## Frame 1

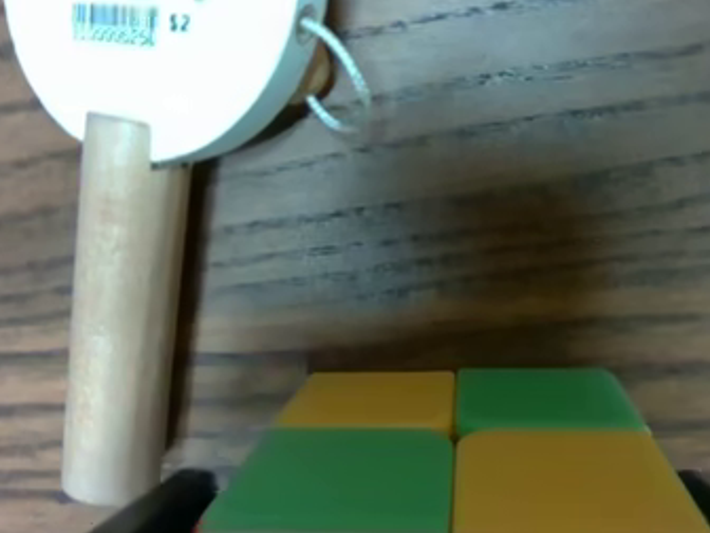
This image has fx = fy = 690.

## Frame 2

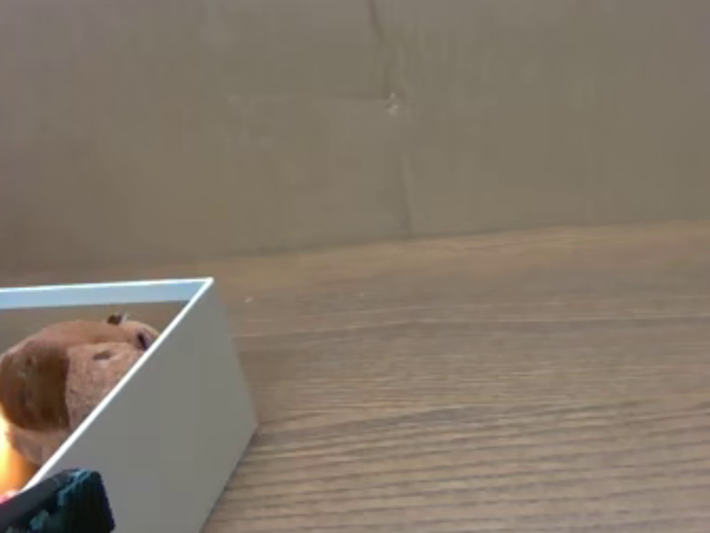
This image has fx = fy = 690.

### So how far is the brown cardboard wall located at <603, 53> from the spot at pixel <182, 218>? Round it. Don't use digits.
Forty-two centimetres

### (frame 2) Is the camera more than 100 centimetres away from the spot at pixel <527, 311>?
No

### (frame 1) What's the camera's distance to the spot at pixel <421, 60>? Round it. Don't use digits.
Ten centimetres

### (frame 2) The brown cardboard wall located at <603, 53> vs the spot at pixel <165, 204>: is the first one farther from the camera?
No

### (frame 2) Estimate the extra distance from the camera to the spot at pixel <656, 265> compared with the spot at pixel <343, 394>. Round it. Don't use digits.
Eight centimetres

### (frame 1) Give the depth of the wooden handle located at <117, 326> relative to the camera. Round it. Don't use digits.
Ten centimetres

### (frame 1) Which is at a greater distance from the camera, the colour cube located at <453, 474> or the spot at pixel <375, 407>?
The spot at pixel <375, 407>

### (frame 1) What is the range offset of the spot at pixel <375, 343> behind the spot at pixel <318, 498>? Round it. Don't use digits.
Four centimetres

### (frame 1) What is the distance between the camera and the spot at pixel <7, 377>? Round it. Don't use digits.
Twelve centimetres

